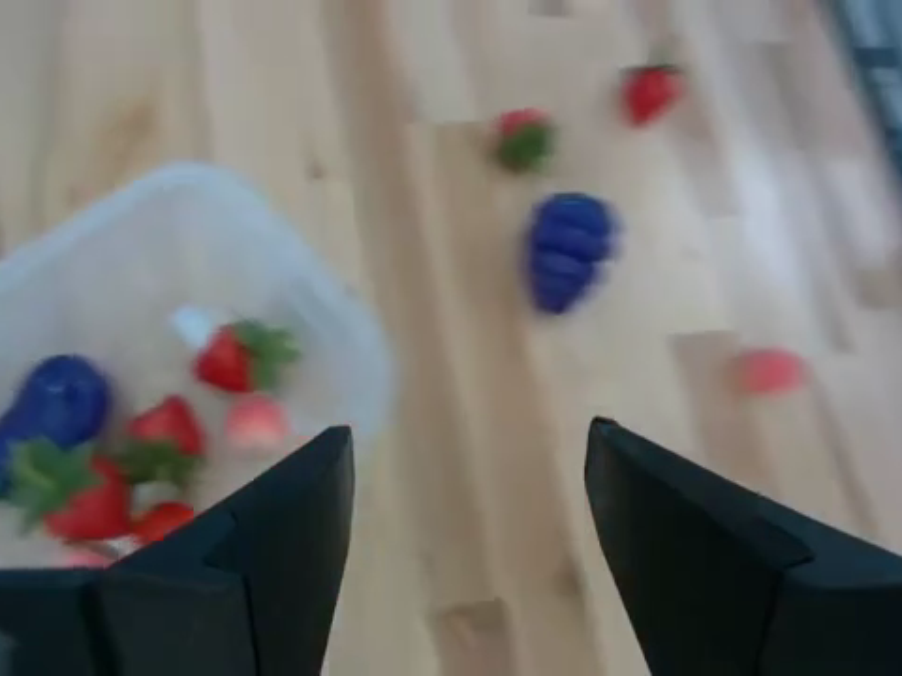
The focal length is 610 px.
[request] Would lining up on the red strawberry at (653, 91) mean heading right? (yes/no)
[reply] yes
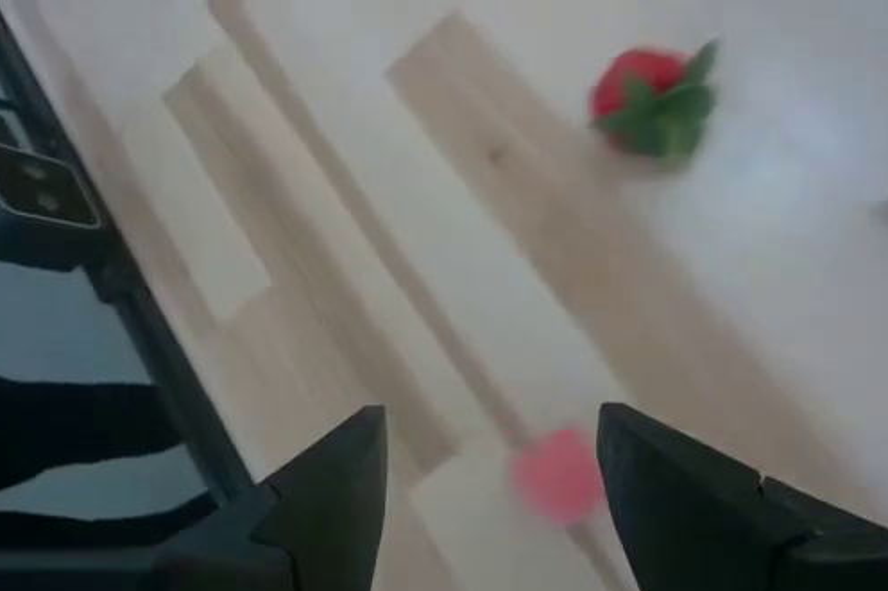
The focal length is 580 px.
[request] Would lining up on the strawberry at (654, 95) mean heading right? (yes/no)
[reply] yes
